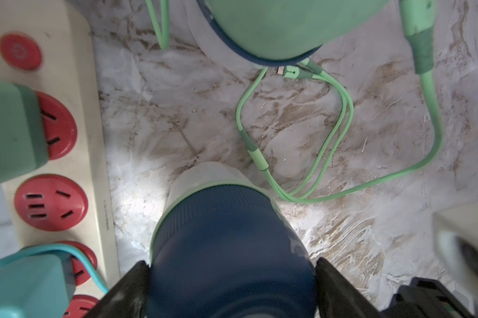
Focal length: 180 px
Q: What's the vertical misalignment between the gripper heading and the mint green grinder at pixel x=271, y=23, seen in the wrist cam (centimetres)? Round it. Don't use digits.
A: up by ten centimetres
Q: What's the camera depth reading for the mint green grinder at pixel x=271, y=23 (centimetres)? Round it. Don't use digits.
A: seven centimetres
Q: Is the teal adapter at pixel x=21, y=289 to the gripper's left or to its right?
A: left
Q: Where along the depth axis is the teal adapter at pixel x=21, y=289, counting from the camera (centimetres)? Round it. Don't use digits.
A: nine centimetres
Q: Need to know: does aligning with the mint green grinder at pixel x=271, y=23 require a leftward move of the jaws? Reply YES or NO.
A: NO
